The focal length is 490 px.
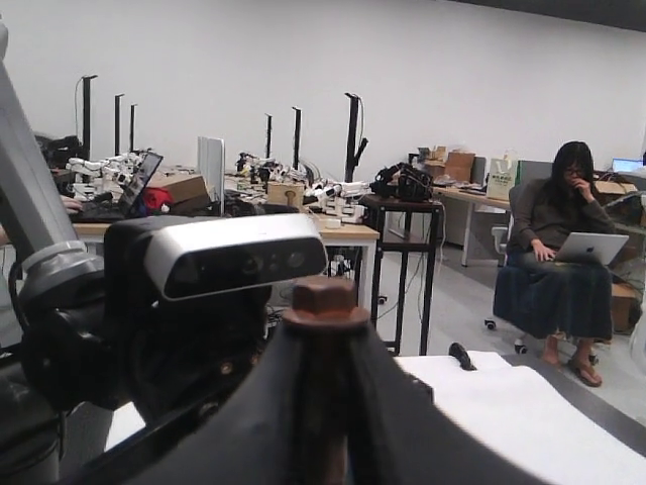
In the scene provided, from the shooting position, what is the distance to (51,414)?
370mm

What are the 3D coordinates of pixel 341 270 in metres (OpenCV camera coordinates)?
(0.128, 0.360, 3.562)

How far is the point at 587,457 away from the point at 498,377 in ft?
0.64

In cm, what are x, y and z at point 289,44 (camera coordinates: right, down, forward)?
(-33.4, -168.8, 477.7)

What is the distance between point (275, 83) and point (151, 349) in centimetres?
477.9

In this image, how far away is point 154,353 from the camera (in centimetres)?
23.7

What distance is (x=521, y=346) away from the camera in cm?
299.3

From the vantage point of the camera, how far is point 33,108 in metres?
4.27

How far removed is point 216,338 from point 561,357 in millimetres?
3143

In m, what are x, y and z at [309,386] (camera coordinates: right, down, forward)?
(-0.003, 0.034, 0.101)

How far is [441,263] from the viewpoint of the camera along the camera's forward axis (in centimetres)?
520.8

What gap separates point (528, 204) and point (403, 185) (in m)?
1.26

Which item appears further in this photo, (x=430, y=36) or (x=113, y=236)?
(x=430, y=36)

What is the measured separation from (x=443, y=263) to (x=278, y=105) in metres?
2.35

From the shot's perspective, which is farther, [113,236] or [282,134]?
[282,134]

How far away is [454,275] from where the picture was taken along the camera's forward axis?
4.75 meters

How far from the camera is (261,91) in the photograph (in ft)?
15.66

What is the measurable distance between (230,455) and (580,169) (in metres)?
3.43

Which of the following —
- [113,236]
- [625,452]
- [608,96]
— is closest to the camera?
[113,236]

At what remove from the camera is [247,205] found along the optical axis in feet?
6.58

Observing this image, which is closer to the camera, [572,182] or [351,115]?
[351,115]

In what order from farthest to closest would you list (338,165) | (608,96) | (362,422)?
(608,96), (338,165), (362,422)

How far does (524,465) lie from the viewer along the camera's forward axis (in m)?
0.56
